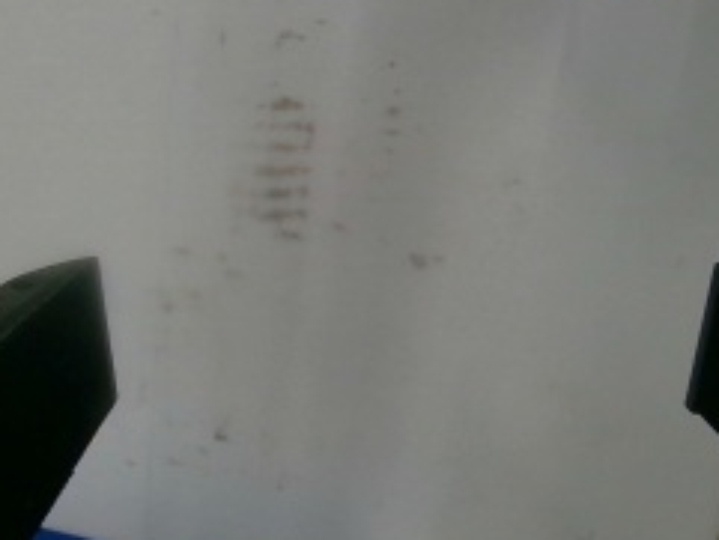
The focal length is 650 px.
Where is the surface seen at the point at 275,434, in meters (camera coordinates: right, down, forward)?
(-0.045, 0.088, 0.347)

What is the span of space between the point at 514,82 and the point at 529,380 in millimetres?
146

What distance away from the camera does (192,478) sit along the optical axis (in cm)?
35.8

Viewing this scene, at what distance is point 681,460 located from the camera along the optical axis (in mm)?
320

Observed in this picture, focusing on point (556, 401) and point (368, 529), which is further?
point (368, 529)

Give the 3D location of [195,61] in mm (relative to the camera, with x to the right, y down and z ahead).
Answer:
(-85, -108, 331)

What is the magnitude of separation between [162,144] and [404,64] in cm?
13.2

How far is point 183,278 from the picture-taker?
34.5 centimetres

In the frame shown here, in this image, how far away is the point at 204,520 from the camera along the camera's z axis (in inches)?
14.15

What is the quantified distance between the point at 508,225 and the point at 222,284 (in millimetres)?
150

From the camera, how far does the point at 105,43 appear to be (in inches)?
13.28

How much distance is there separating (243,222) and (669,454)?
242 mm

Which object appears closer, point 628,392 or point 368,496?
point 628,392

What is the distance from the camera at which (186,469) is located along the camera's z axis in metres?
0.357

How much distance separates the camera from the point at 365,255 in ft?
1.083

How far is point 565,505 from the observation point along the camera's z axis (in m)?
0.330

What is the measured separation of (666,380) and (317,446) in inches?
6.97

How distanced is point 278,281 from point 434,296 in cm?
8.0

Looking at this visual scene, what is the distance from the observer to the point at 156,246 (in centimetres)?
34.5

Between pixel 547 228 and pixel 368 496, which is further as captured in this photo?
pixel 368 496

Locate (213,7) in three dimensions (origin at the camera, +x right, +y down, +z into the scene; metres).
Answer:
(-0.075, -0.134, 0.327)
